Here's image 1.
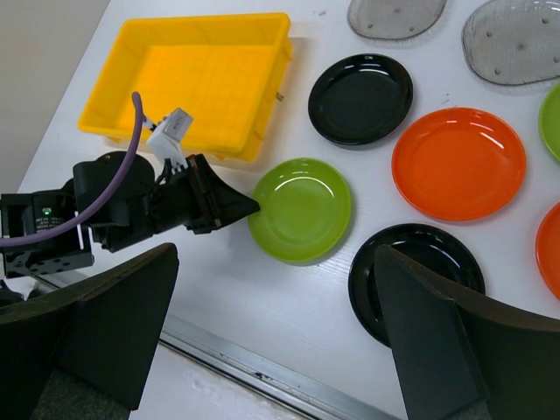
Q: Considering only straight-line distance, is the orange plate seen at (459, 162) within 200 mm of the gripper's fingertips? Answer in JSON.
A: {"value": false}
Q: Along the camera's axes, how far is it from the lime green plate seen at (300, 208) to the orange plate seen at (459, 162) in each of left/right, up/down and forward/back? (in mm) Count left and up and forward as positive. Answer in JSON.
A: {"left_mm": -199, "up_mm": 58, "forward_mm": -55}
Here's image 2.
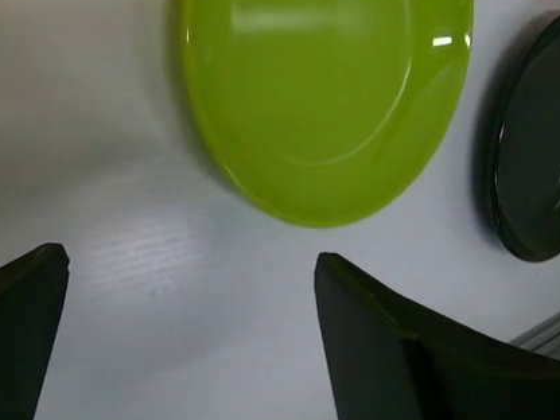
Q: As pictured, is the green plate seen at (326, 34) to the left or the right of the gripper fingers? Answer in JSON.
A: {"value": "right"}
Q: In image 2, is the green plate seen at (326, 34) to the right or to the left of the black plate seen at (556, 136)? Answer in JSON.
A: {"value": "left"}
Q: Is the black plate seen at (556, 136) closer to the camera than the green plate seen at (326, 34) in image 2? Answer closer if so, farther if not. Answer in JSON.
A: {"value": "farther"}
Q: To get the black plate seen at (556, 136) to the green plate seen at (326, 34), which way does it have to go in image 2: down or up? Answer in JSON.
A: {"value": "up"}
